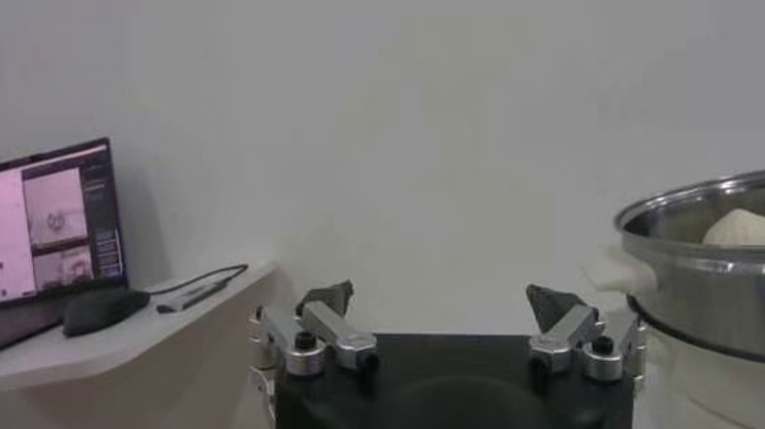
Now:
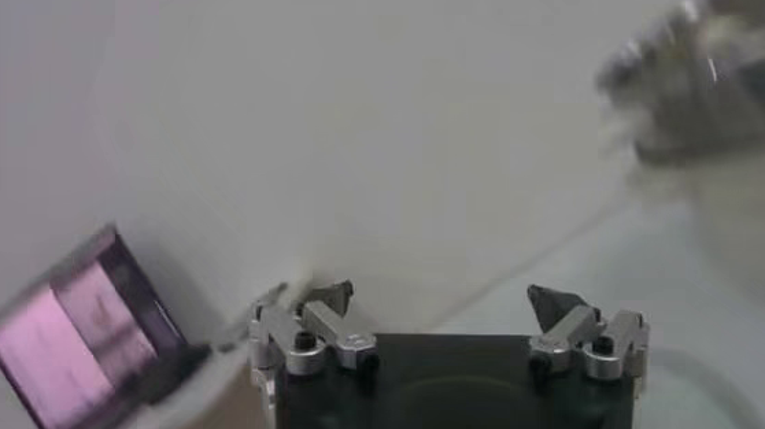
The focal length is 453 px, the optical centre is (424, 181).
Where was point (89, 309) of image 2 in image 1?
[49, 208]
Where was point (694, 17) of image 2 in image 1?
[730, 193]
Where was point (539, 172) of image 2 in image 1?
[527, 264]
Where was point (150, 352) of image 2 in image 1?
[87, 273]
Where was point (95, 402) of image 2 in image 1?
[10, 299]
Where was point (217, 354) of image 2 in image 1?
[155, 310]
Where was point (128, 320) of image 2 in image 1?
[81, 235]
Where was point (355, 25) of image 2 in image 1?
[416, 58]
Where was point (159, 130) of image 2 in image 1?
[193, 72]
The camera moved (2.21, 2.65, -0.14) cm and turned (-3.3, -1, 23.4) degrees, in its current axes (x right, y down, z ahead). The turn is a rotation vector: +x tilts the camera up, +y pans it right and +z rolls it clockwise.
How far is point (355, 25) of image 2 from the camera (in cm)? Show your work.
Same point in image 1: (416, 58)
Lens distortion: small
Corrected for the turn = (416, 58) rotated by (3.3, 1, -23.4) degrees = (369, 42)
Parallax in y = 42 - 25 = 17 px
Pixels from centre = 42 - 181 = -139 px
Depth = (focal length * move down - pixels from centre * move ahead) / parallax = (453 * 2.65 - (-139) * (-0.14)) / 17 = (1200.45 - 19.46) / 17 = 1180.99 / 17 = 69.5 cm
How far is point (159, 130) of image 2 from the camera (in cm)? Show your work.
Same point in image 1: (193, 72)
Lens distortion: small
Corrected for the turn = (193, 72) rotated by (3.3, 1, -23.4) degrees = (171, 146)
Parallax in y = 146 - 130 = 16 px
Pixels from centre = 146 - 181 = -35 px
Depth = (focal length * move down - pixels from centre * move ahead) / parallax = (453 * 2.65 - (-35) * (-0.14)) / 16 = (1200.45 - 4.9) / 16 = 1195.55 / 16 = 74.7 cm
